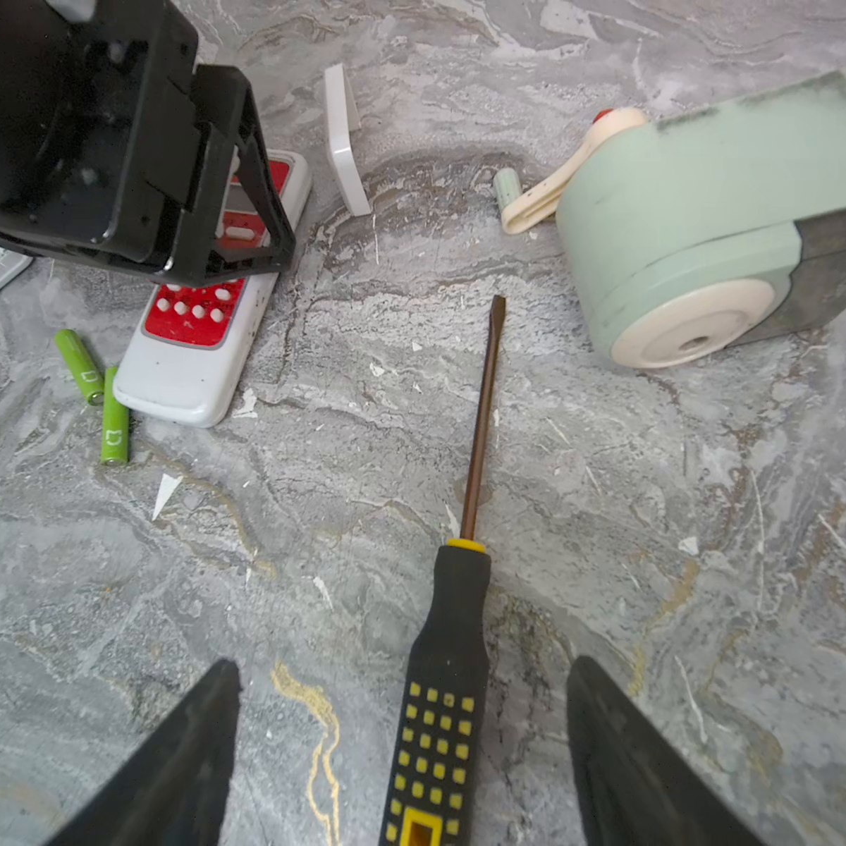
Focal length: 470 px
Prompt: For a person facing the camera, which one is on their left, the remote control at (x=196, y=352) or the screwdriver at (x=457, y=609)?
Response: the screwdriver

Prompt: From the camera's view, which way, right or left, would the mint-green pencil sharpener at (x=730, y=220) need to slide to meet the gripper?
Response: left

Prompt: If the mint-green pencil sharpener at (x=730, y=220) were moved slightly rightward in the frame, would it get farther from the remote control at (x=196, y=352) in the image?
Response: yes

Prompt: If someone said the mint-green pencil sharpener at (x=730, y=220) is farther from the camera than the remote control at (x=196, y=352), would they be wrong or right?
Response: wrong

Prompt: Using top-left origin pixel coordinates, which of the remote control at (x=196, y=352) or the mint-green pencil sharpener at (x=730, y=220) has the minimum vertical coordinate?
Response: the mint-green pencil sharpener

